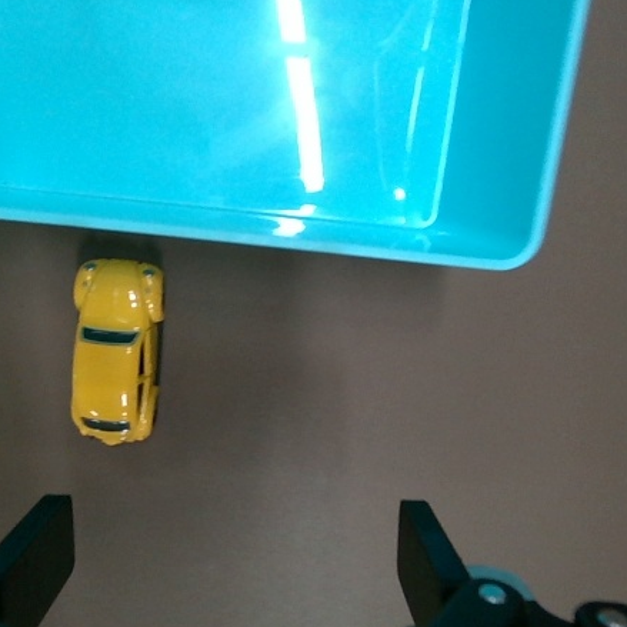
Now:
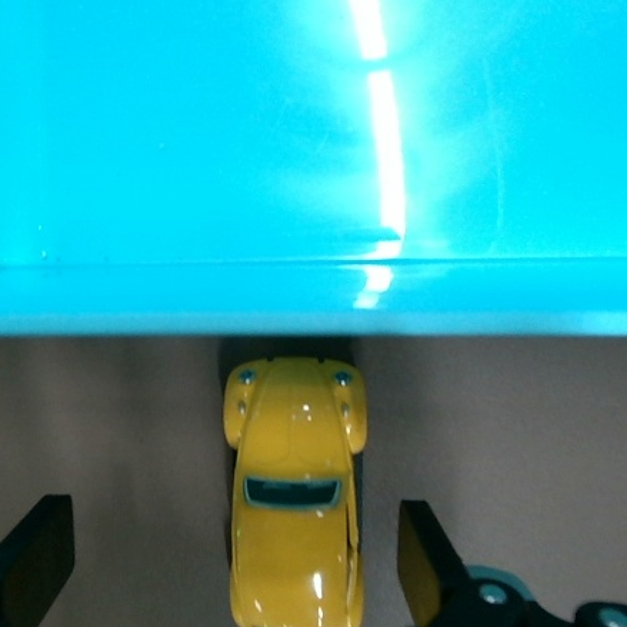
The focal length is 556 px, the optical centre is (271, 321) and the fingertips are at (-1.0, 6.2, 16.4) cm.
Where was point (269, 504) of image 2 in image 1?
[95, 341]
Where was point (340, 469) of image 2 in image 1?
[140, 326]
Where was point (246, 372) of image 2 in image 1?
[90, 264]
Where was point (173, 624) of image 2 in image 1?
[36, 427]
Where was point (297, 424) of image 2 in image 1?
[117, 297]
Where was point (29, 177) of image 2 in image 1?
out of view
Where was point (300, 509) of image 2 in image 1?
[113, 345]
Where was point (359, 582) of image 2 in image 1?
[150, 398]
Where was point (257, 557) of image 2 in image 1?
[87, 373]
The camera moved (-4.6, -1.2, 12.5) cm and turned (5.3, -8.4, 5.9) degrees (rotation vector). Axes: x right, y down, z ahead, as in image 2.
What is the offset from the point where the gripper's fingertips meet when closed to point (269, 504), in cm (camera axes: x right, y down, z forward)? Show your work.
In image 1: (95, 341)
Lens distortion: small
Without the rotation = (95, 341) rotated by (-5.3, 8.4, -5.9) degrees = (186, 405)
Parallax in y = 405 - 504 = -99 px
Pixels from centre = 405 - 321 = 84 px
Depth = (focal length · move down - pixels from centre · move ahead) / parallax = (556 · (-1.2) - 84 · 12.5) / (-99) = (-667.2 - 1050) / (-99) = -1717.2 / (-99) = 17.3 cm
Right of the camera = (x - centre x) · depth / focal length = (269 - 271) · 17.3 / 556 = -0.1 cm
Down from the camera = (y - centre y) · depth / focal length = (504 - 321) · 17.3 / 556 = 5.7 cm
From the fingertips = (right, down, depth) - fingertips = (-0.1, 5.7, 17.3) - (-1.0, 6.2, 16.4) = (0.9, -0.5, 0.9) cm
Between the fingers? maybe
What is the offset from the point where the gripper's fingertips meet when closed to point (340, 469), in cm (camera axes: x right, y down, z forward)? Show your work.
In image 1: (140, 326)
Lens distortion: small
Without the rotation = (140, 326) rotated by (-5.3, 8.4, -5.9) degrees = (227, 386)
Parallax in x = 227 - 340 = -113 px
Pixels from centre = 227 - 271 = -44 px
Depth = (focal length · move right - pixels from centre · move ahead) / parallax = (556 · (-4.6) - (-44) · 12.5) / (-113) = (-2557.6 - (-550)) / (-113) = -2007.6 / (-113) = 17.8 cm
Right of the camera = (x - centre x) · depth / focal length = (340 - 271) · 17.8 / 556 = 2.2 cm
Down from the camera = (y - centre y) · depth / focal length = (469 - 321) · 17.8 / 556 = 4.7 cm
From the fingertips = (right, down, depth) - fingertips = (2.2, 4.7, 17.8) - (-1.0, 6.2, 16.4) = (3.2, -1.5, 1.4) cm
Between the fingers? no
